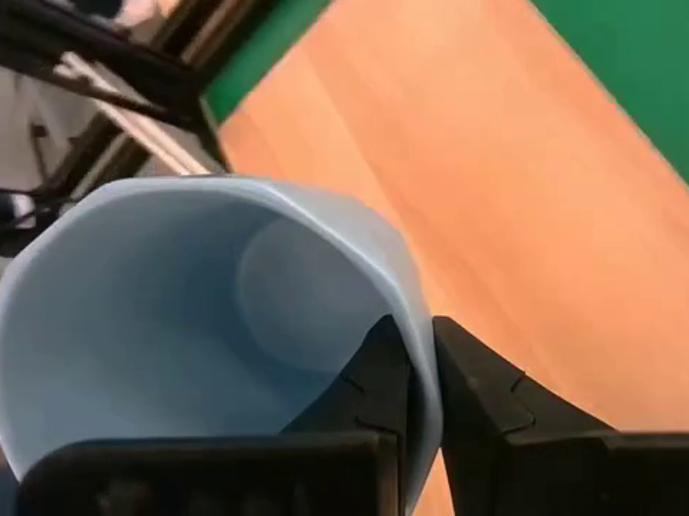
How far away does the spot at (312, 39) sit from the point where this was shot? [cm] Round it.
31 cm
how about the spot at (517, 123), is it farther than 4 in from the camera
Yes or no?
yes
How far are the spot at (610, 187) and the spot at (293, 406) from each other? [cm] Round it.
18 cm
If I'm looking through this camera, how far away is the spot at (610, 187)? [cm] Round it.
21 cm
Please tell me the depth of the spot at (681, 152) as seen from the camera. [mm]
212 mm
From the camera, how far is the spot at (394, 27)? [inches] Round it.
11 in
